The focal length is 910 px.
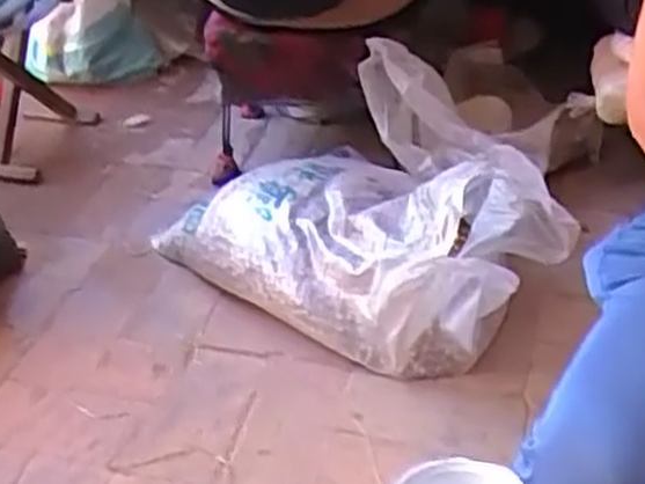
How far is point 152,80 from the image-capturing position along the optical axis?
179.9 centimetres

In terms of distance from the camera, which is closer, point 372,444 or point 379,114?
point 372,444

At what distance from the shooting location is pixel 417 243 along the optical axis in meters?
1.144

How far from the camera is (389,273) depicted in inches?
45.20

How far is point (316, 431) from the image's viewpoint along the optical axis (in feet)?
3.729

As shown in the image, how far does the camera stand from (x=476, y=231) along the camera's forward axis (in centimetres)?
127.7

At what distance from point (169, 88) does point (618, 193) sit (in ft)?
2.815

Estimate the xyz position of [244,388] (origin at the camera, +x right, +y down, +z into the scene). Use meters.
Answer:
(-0.101, 0.191, 1.189)

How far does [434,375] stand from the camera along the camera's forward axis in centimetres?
120.9

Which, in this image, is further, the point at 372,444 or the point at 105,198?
the point at 105,198

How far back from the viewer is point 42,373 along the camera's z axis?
1.277 meters

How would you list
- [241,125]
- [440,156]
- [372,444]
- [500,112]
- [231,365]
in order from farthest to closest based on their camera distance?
[241,125], [500,112], [440,156], [231,365], [372,444]

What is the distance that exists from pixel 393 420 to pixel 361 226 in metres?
0.261

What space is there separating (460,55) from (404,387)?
0.668 meters

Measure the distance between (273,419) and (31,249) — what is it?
62.1 centimetres

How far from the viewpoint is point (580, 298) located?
135.0cm

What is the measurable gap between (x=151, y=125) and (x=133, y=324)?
0.505 metres

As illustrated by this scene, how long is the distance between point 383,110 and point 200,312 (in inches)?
15.59

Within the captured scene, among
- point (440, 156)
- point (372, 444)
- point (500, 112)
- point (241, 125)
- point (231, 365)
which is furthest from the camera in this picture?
point (241, 125)

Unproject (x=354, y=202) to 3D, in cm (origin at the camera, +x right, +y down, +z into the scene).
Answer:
(4.6, -5.7, 130.4)

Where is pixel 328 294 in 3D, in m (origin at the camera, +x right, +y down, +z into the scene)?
(0.008, 0.071, 1.230)

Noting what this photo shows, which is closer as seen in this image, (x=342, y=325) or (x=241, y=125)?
(x=342, y=325)

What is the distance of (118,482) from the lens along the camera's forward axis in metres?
1.114
